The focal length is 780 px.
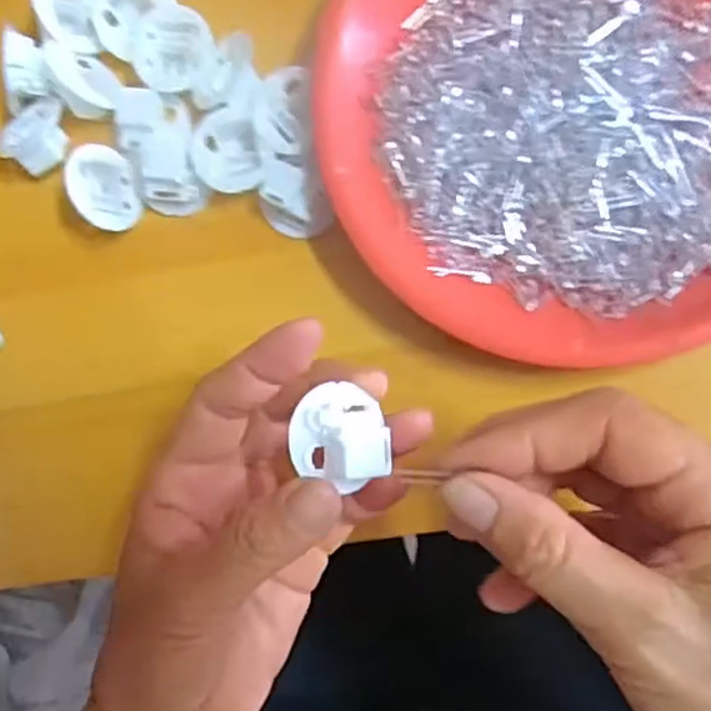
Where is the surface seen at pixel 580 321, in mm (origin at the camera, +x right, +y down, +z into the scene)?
(82, -11, 280)

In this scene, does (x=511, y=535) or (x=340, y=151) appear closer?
(x=511, y=535)

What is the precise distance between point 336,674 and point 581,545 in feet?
0.751

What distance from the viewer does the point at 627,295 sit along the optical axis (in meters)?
0.283

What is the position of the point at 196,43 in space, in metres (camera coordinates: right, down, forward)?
(-0.061, -0.121, 0.327)

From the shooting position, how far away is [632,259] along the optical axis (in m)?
0.285

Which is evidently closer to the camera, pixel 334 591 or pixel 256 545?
pixel 256 545

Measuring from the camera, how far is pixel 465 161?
295mm

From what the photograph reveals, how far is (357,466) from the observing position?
0.220m

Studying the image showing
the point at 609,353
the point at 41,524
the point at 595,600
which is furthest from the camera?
the point at 41,524

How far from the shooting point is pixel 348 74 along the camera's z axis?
30.3 cm

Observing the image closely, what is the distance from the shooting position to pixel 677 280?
279 mm

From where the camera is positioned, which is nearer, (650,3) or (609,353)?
(609,353)

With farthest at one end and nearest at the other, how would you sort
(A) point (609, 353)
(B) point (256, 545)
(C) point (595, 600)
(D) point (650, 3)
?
(D) point (650, 3) > (A) point (609, 353) > (B) point (256, 545) > (C) point (595, 600)

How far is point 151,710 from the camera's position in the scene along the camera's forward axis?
9.53 inches

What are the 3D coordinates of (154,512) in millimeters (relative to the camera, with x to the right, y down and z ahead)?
(-66, 53, 256)

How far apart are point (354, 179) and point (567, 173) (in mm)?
78

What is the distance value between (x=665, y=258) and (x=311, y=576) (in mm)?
172

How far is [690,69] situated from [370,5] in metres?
0.120

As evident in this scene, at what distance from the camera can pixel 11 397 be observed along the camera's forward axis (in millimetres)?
347

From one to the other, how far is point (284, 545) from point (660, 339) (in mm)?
148

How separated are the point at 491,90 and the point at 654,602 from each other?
0.653 feet

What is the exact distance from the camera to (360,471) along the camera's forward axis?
220 mm
